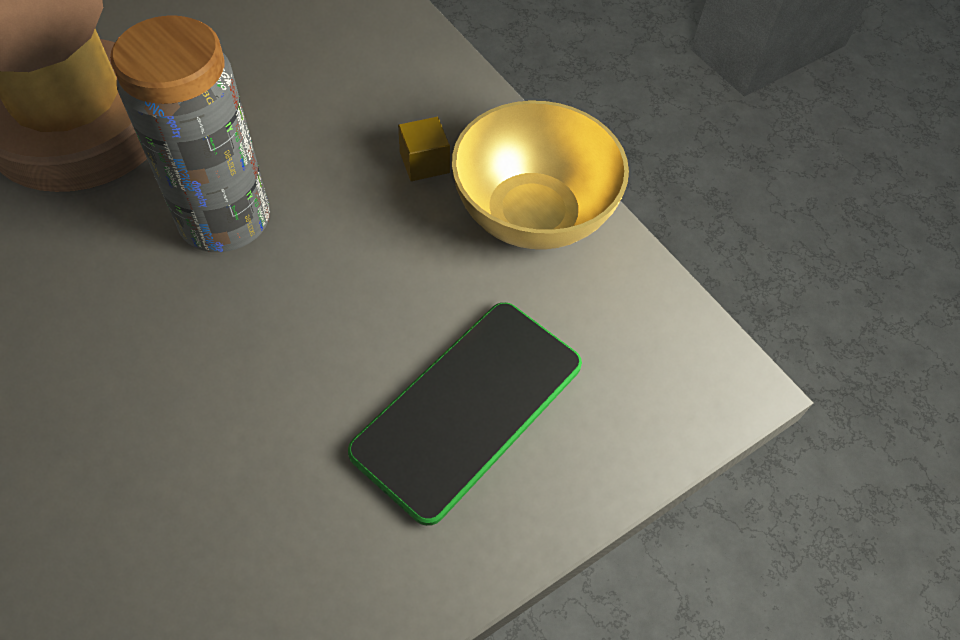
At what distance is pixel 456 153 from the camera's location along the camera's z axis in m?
0.555

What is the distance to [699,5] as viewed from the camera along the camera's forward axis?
199.6cm

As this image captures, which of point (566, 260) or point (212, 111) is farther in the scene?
point (566, 260)

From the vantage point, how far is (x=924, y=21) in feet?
6.557

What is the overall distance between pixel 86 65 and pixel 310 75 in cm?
17.0

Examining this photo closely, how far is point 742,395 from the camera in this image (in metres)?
0.524

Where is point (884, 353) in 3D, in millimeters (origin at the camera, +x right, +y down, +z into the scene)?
(733, 61, 1494)

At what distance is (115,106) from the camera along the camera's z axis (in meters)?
0.587

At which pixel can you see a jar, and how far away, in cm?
[192,130], 46.5 cm

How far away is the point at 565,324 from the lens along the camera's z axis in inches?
21.51

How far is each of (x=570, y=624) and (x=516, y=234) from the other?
865 mm

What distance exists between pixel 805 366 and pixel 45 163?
4.197 feet

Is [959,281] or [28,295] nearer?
[28,295]

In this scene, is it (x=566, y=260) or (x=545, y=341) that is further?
(x=566, y=260)

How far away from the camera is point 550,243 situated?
53.5cm

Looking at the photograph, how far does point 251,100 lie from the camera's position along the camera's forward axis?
0.644 metres

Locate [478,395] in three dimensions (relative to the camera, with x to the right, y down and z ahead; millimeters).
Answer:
(-1, 46, 507)

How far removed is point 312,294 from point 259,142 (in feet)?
0.481

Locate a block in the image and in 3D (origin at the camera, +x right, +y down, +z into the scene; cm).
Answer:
[424, 148], at (-3.9, -12.1, 58.4)
